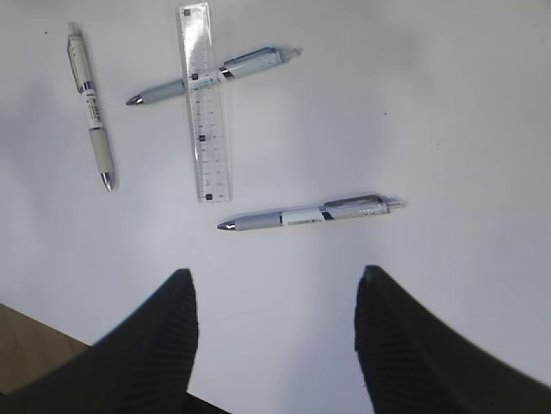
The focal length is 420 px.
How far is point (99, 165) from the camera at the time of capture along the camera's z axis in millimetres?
365

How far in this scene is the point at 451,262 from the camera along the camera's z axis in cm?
32.7

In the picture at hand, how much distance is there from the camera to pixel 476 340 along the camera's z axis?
1.071 ft

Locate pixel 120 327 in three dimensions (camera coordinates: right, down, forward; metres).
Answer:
(-0.032, 0.028, 0.087)

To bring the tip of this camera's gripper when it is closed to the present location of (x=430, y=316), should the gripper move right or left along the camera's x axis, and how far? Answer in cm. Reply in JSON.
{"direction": "right", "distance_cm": 3.4}

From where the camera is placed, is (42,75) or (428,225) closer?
(428,225)

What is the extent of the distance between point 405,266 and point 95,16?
0.34 m

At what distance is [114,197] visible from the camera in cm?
37.5

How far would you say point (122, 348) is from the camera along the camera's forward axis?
7.9cm

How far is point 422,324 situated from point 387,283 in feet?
0.07

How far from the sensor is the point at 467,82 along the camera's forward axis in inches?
12.51

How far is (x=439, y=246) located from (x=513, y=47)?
0.511 ft

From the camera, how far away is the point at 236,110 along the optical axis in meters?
0.35

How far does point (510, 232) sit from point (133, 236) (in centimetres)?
30.6

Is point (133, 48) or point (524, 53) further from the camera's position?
point (133, 48)

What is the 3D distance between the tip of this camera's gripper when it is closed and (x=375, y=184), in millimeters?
229

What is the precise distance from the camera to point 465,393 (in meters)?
0.06

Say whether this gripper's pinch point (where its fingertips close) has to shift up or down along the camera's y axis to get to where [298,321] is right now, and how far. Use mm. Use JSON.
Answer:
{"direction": "down", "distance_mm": 83}

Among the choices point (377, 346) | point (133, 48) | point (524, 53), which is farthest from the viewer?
point (133, 48)

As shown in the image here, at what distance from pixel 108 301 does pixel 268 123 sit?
0.21m

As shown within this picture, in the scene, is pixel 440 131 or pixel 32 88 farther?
pixel 32 88

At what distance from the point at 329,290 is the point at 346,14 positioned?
0.719 ft

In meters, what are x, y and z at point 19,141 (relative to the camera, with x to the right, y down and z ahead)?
(-0.236, -0.045, 0.391)

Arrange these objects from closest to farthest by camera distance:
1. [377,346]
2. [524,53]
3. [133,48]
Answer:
[377,346] → [524,53] → [133,48]

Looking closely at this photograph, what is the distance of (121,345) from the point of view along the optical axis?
0.08 m

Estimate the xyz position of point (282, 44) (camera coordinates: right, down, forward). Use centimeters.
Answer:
(0.4, -11.8, 34.2)

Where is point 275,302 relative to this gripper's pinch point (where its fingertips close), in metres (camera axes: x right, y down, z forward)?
(0.000, 0.068, 0.232)
